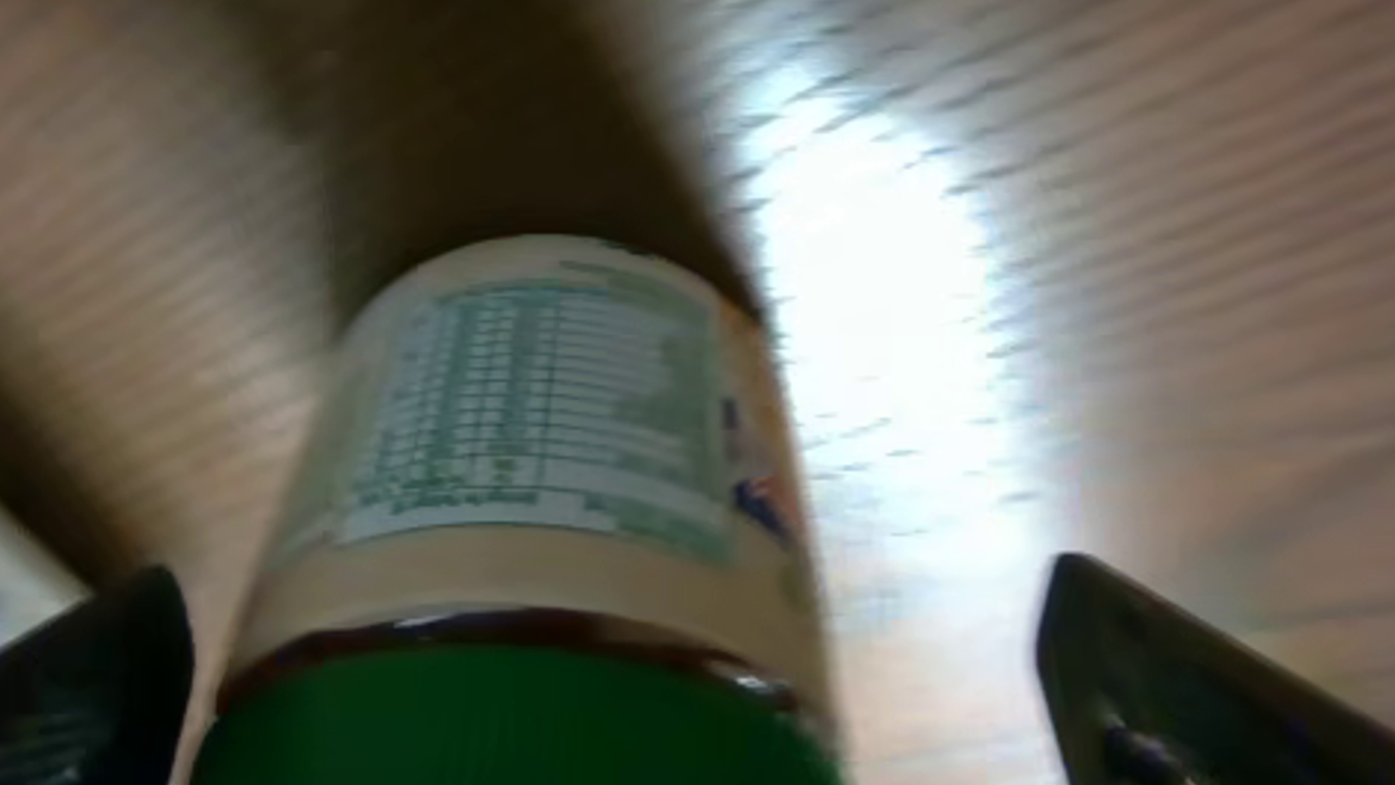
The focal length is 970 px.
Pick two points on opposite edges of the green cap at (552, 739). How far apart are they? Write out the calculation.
Actual size: about 5.2 cm
Opposite edges: (208, 739), (810, 739)
Size in pixels = 810 - 208 = 602 px
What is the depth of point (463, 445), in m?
0.097
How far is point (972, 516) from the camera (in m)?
0.161
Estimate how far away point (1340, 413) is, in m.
0.143
